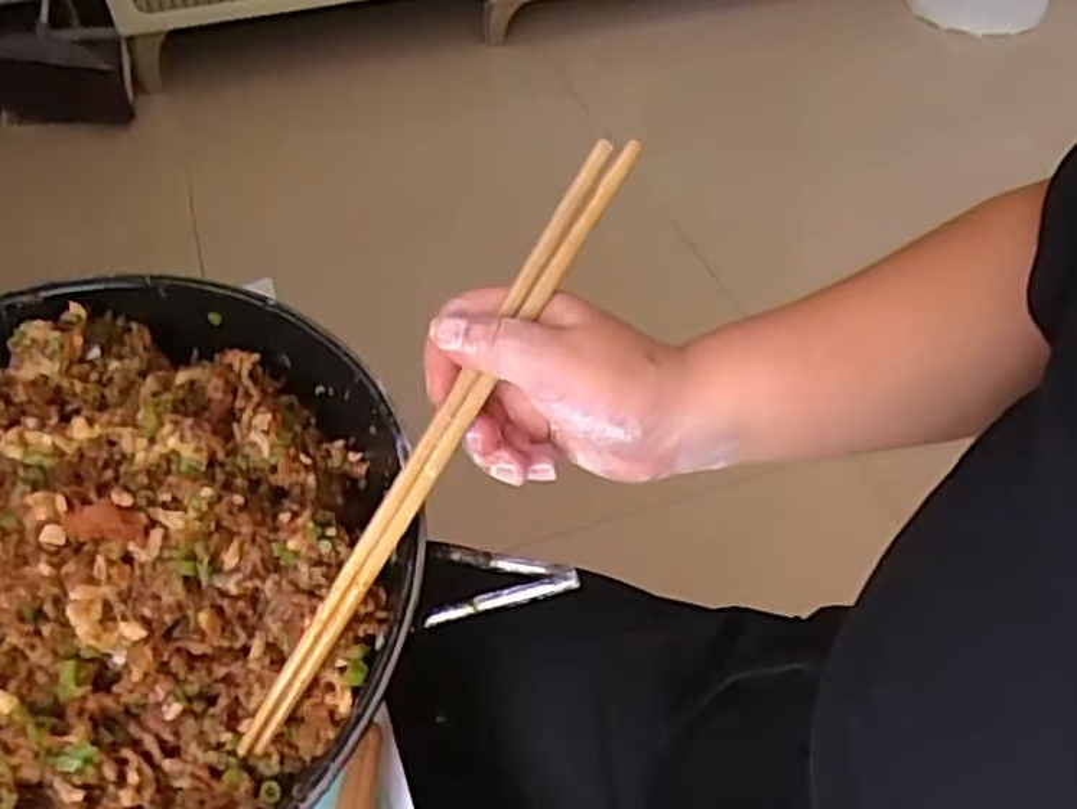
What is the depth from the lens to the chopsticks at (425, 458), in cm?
34.4
